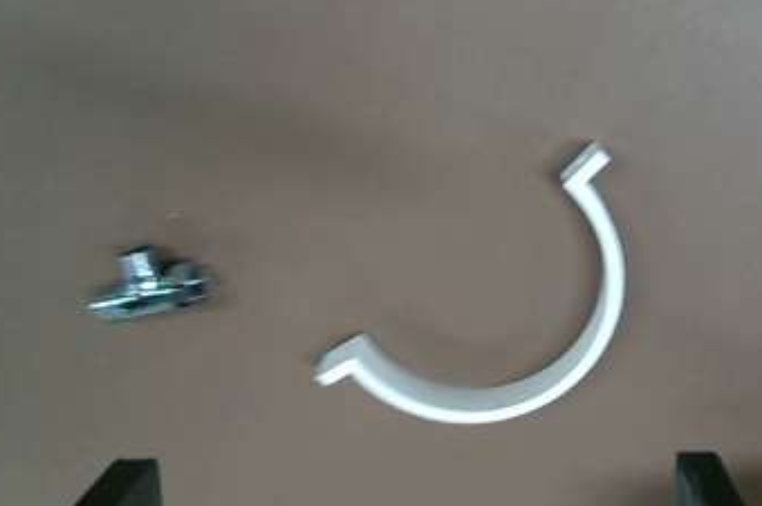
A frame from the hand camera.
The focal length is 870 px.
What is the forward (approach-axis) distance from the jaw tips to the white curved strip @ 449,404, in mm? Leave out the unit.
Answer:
305
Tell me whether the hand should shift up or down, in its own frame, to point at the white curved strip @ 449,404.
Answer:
down
